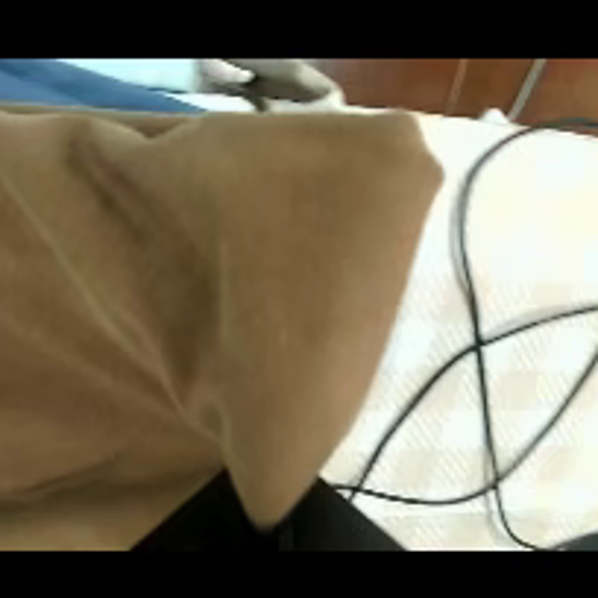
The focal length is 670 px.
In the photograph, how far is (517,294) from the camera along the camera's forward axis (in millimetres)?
487

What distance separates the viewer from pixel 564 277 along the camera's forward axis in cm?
49.8

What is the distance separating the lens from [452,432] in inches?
19.92

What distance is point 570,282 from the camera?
19.73 inches

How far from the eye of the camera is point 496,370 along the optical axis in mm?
501

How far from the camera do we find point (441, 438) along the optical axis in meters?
0.50

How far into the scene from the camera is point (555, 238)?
486 millimetres

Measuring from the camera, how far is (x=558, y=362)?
1.709ft

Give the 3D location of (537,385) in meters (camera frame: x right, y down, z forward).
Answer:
(0.181, 0.066, 0.520)

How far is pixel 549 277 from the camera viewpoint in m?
0.49
